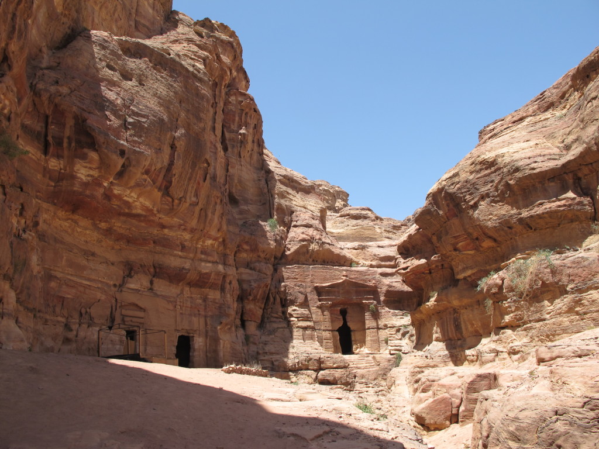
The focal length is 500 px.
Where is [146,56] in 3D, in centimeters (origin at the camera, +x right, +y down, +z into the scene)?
(-713, -784, 2312)

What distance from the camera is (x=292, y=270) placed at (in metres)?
32.4

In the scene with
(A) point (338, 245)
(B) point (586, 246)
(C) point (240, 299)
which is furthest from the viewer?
(A) point (338, 245)

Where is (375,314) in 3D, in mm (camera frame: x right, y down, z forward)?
(4975, 5935, 32562)

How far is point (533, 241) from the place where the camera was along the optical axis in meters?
18.0

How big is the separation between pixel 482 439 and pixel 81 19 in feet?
73.0

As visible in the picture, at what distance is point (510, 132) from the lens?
68.1 ft

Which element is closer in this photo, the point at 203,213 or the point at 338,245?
the point at 203,213

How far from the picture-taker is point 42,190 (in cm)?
1859

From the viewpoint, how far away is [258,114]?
35.1 meters

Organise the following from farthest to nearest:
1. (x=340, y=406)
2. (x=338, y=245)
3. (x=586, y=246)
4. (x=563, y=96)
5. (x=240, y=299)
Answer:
1. (x=338, y=245)
2. (x=240, y=299)
3. (x=563, y=96)
4. (x=586, y=246)
5. (x=340, y=406)

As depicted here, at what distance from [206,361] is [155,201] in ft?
27.5

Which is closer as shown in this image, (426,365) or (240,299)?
(426,365)

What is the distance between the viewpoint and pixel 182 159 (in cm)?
2361

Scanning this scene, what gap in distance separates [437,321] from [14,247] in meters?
18.7

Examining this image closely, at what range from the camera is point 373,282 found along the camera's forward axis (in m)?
33.6

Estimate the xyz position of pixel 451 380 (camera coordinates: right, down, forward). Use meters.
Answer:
(5.21, 5.35, 17.02)

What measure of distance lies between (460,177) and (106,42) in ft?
53.6

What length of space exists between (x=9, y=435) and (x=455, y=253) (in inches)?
739

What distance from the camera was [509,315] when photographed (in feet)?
57.4

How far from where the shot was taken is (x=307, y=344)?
29703mm

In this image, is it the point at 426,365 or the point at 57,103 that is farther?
the point at 426,365

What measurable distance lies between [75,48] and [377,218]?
3385 centimetres
